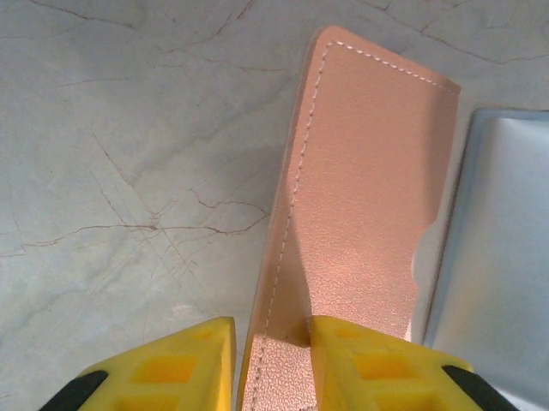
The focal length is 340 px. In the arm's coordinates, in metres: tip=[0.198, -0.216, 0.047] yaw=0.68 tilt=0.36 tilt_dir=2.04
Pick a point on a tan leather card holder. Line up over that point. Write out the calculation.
Tan leather card holder: pixel (357, 201)
Spot straight below the gripper: (270, 325)
Gap right in the picture ~ 0.029 m
Gap up in the picture ~ 0.034 m
Picture right, in the arm's axes = (cos(yaw), sin(yaw)) = (cos(0.68), sin(0.68)) = (0.778, 0.629)
Picture up, in the arm's axes = (-sin(yaw), cos(yaw)) = (-0.629, 0.778)
Move = gap right * picture right + gap up * picture up = 0.029 * (0.778, 0.629) + 0.034 * (-0.629, 0.778) = (0.001, 0.045) m
Goal = tip + move = (0.198, -0.216) + (0.001, 0.045) = (0.199, -0.171) m
Distance to move = sqrt(0.001**2 + 0.045**2) = 0.045 m
Lined up already (within 0.02 m)? 0.045 >= 0.02, so no
